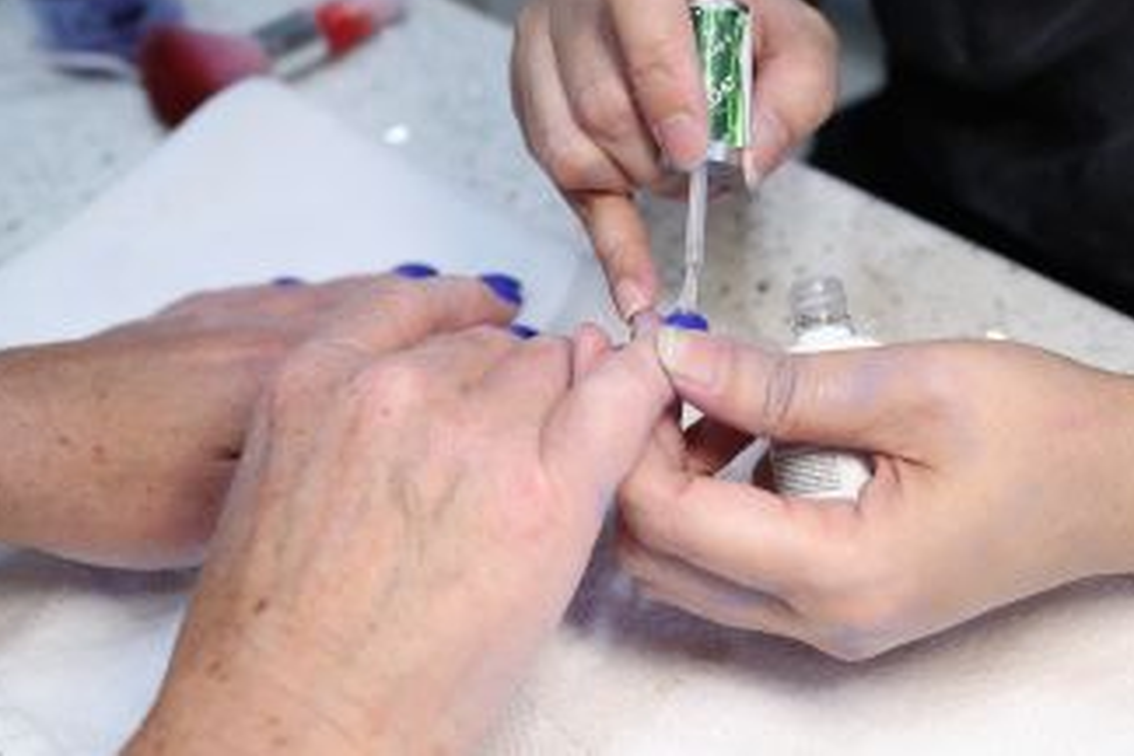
Q1. Tell me the distance between the camera and the clear glass nail polish bottle at (820, 337).
A1. Roughly 23.4 inches

Q2. Distance, the spot at (355, 239) to the clear glass nail polish bottle at (820, 337)?
A2. Roughly 9.5 inches

Q3. How far does the camera sit from the spot at (932, 141)?
A3. Roughly 33.3 inches

Q4. From the camera, how far is the spot at (355, 239)?
A4. Roughly 30.6 inches

Q5. Depth to the spot at (22, 481), please.
A5. Roughly 24.8 inches

